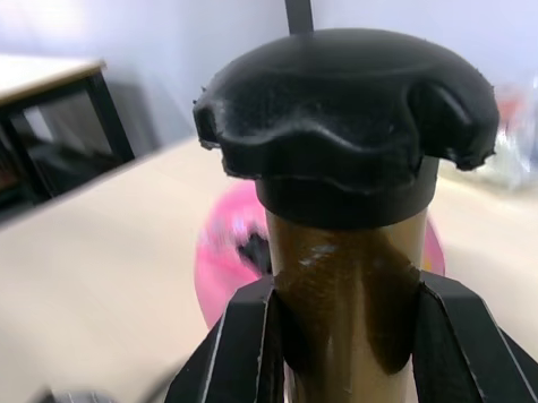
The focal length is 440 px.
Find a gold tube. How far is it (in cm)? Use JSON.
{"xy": [347, 320], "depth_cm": 7.9}
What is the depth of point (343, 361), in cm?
8.5
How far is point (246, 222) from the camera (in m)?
0.27
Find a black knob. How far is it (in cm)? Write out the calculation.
Location: (347, 103)
Endpoints: (197, 129), (497, 129)
Size in the image = 497 - 197 = 300 px
Real size: about 4.4 cm
Depth = focal length * real size / size in the image = 440 * 4.4 / 300 = 6.5 cm
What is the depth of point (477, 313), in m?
0.07
